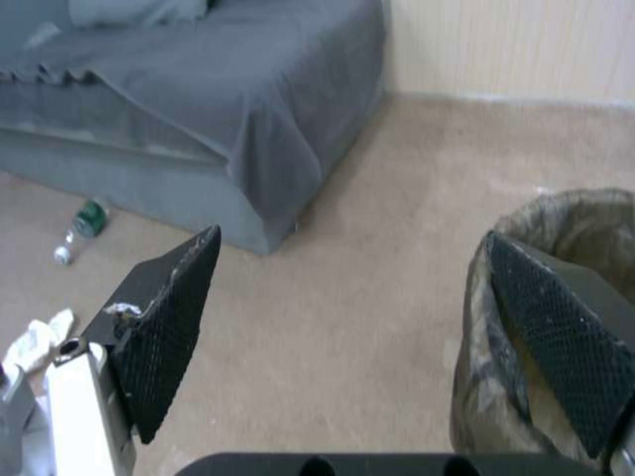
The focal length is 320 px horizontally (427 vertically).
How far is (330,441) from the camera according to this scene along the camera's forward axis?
455mm

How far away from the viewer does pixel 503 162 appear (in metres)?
0.82

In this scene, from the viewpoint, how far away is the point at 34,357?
0.60 m

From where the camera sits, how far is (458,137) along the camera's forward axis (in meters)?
0.94

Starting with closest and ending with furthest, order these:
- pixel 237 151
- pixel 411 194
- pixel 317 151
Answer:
1. pixel 237 151
2. pixel 317 151
3. pixel 411 194

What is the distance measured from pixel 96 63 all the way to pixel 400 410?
0.79 m

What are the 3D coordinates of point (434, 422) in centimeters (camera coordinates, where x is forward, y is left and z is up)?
(45.1, -16.2, -18.8)

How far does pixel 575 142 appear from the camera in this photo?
83.4cm

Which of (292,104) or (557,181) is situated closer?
(292,104)

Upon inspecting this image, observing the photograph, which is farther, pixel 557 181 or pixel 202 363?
pixel 557 181

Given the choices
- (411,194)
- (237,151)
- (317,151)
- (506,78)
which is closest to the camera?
(237,151)

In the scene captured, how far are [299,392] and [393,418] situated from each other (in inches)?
5.62

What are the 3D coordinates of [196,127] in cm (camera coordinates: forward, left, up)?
(58.6, 21.6, 15.3)

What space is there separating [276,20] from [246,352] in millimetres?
620

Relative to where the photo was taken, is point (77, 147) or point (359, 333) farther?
point (77, 147)

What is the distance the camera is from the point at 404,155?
3.029 ft

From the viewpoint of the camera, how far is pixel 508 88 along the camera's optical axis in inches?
41.03

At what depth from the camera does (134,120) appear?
665mm

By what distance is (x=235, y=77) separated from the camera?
1.824 feet

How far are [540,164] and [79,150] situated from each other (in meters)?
1.19

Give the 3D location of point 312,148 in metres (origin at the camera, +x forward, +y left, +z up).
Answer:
(0.675, 0.010, 0.142)

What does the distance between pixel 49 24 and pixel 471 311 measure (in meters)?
1.69

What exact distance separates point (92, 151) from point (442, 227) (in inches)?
34.89
